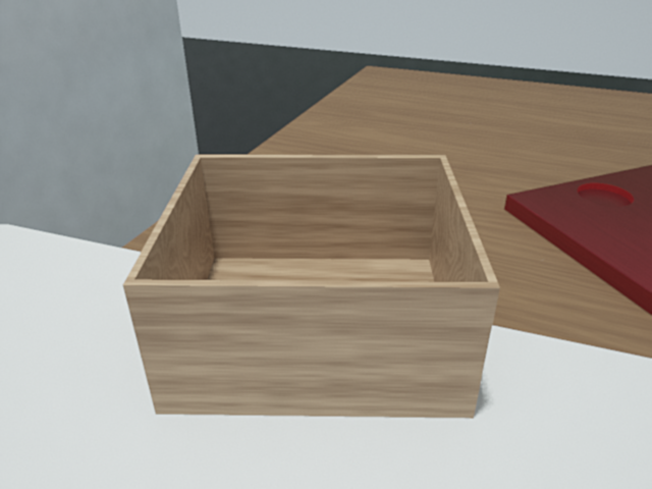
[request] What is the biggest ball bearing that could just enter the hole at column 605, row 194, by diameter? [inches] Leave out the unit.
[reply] 1.6
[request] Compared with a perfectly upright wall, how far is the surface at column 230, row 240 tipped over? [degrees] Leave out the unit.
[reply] 0
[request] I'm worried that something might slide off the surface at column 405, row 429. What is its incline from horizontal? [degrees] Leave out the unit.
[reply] 0
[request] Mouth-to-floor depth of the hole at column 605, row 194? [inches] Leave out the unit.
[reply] 0.2
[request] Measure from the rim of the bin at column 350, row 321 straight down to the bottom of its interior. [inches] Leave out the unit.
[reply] 3.0
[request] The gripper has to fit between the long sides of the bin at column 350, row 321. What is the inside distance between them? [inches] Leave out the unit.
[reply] 5.1
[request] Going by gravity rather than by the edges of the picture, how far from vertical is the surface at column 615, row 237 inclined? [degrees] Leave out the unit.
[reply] 90
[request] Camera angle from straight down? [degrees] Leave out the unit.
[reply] 58
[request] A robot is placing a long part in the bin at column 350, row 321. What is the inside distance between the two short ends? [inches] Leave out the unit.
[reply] 5.9
